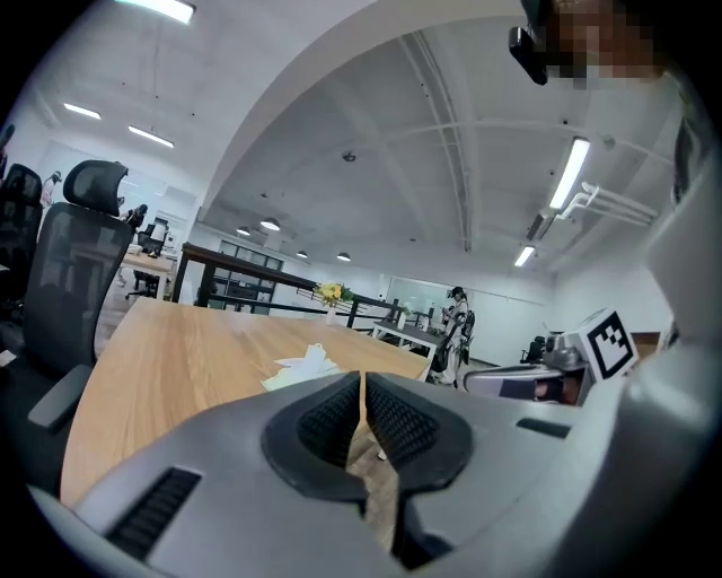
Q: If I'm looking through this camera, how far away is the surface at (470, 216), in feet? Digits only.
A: 10.8
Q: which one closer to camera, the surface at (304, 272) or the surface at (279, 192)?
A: surface at (279, 192)
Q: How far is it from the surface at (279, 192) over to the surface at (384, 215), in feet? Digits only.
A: 10.4
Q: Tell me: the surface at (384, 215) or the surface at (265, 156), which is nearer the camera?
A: surface at (265, 156)
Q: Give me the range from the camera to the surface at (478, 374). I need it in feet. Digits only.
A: 0.5
